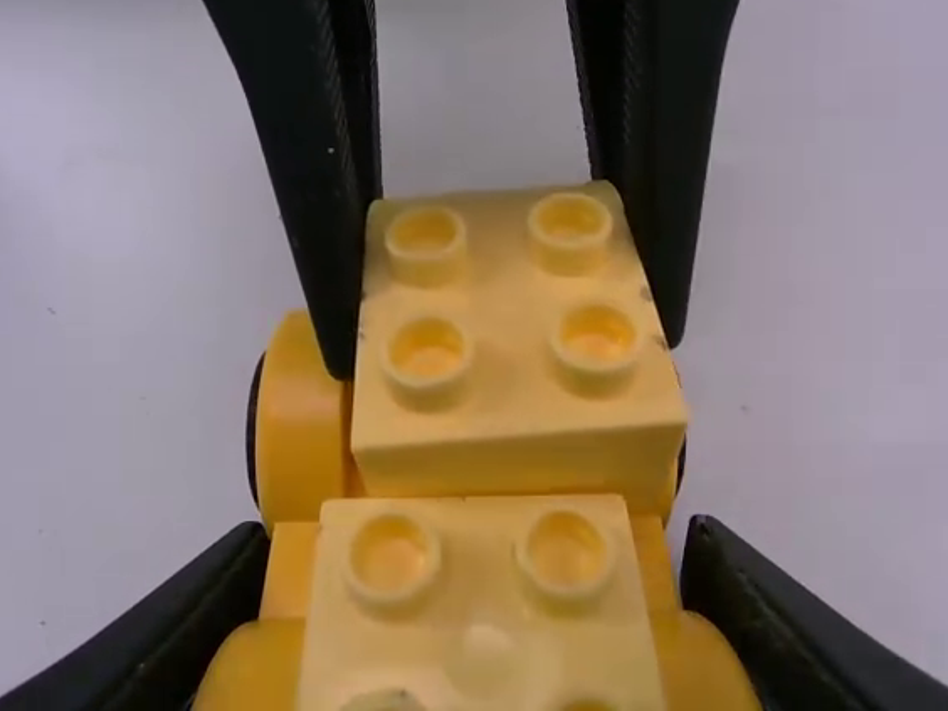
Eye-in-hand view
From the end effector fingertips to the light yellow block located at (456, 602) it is 4 cm.
